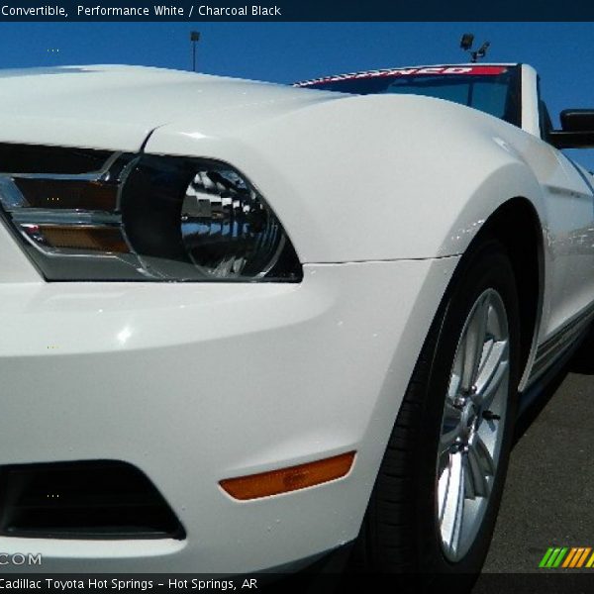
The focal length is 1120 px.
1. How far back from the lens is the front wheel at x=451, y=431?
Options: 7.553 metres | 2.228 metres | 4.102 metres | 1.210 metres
2.228 metres
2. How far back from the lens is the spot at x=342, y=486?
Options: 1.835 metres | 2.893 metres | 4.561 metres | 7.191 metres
1.835 metres
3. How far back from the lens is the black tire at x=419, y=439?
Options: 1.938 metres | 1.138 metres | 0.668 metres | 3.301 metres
1.938 metres
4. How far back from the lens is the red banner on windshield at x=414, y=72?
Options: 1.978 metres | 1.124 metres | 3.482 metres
3.482 metres
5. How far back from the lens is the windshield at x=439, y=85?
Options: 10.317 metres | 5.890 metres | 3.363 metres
3.363 metres
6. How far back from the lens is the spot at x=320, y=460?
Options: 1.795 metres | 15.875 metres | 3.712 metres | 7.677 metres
1.795 metres
